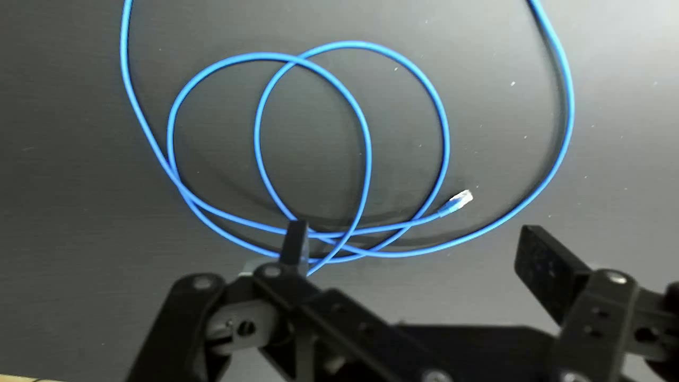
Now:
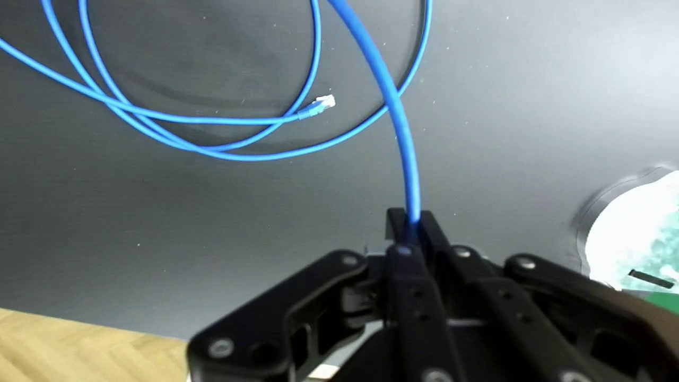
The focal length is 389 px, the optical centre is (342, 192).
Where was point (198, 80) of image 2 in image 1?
[360, 203]
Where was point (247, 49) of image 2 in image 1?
[398, 170]
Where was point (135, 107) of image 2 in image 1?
[313, 235]
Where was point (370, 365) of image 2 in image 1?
on the gripper
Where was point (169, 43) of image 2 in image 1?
[335, 179]
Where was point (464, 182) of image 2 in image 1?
[629, 247]
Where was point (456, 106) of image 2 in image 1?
[608, 177]
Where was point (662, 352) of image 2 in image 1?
on the gripper
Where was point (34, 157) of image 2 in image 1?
hidden
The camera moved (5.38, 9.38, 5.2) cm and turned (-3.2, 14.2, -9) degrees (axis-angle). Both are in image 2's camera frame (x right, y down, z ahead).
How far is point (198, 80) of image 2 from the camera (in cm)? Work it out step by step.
Match in image 1: (360, 203)
Lens distortion: small
Corrected for the turn = (360, 203) rotated by (3.2, -14.2, 9) degrees = (263, 176)
Shift in y = 176 - 80 = 96 px
Pixels from centre = 176 - 192 = -16 px
Depth = (focal length * move down - pixels from centre * move ahead) / shift = (389 * 9.38 - (-16) * 5.2) / 96 = (3648.82 - (-83.2)) / 96 = 3732.02 / 96 = 38.9 cm
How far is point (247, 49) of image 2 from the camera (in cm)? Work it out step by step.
Match in image 1: (398, 170)
Lens distortion: small
Corrected for the turn = (398, 170) rotated by (3.2, -14.2, 9) degrees = (306, 150)
Shift in y = 150 - 49 = 101 px
Pixels from centre = 150 - 192 = -42 px
Depth = (focal length * move down - pixels from centre * move ahead) / shift = (389 * 9.38 - (-42) * 5.2) / 101 = (3648.82 - (-218.4)) / 101 = 3867.22 / 101 = 38.3 cm
